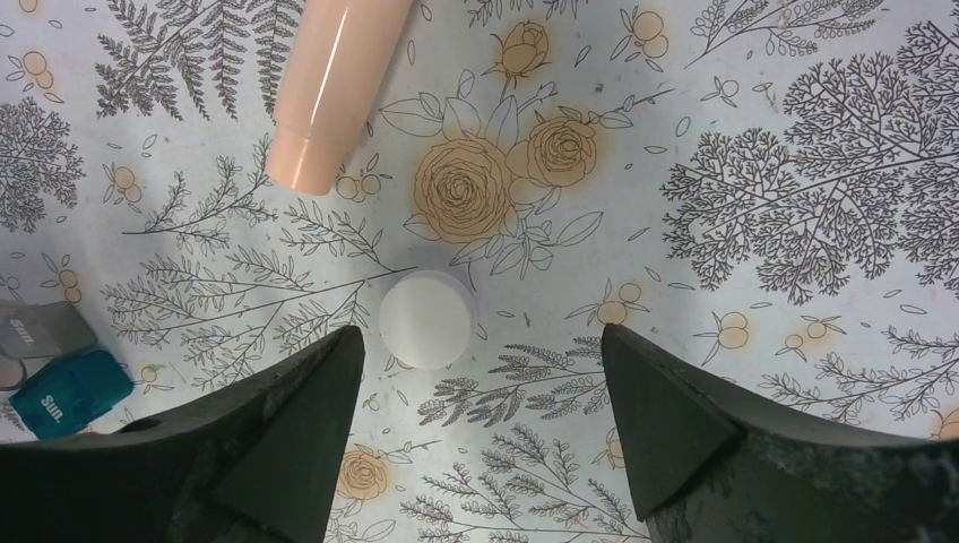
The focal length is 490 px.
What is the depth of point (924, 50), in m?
0.162
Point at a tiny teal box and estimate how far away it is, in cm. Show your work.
Pixel: (81, 384)
Opposite edges: (50, 363), (92, 421)
Apparent span = √((92 − 50)² + (421 − 363)²) = 72 px
Physical span ≈ 3.2 cm
Depth = focal length × physical span / apparent span = 490 × 3.2 / 72 = 21.8 cm
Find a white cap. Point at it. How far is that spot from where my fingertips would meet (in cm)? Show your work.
Where the fingertips would meet: at (481, 337), depth ≈ 14.9 cm
White cap: at (428, 310), depth ≈ 19.5 cm
Forward = object depth − fingertip depth = 19.5 − 14.9 = 4.6 cm
Right of the fingertips ≈ -2.2 cm
Down from the fingertips ≈ -0.5 cm
Total distance = √(forward² + right² + down²) = √(4.6² + (-2.2)² + (-0.5)²) = 5.1 cm
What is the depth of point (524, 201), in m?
0.192
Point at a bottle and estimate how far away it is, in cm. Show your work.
Pixel: (351, 28)
Opposite edges: (286, 69), (372, 102)
Apparent span = √((372 − 286)² + (102 − 69)²) = 92 px
Physical span ≈ 3.1 cm
Depth = focal length × physical span / apparent span = 490 × 3.1 / 92 = 16.5 cm
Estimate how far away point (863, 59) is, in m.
0.165
